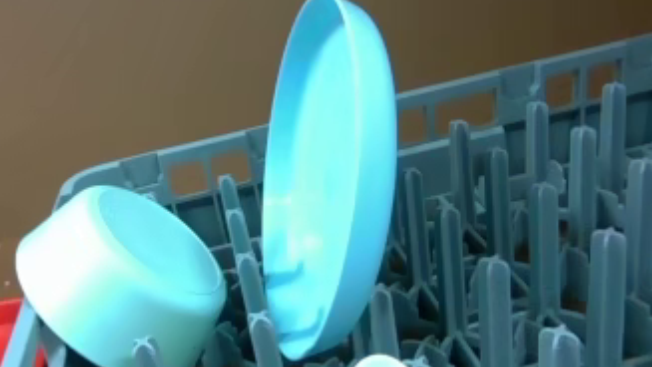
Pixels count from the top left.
- the spot at (102,250) depth value: 29.8 centimetres
- the spot at (455,170) vs the spot at (94,146) farther: the spot at (94,146)
- camera depth of the spot at (230,210): 42.1 centimetres
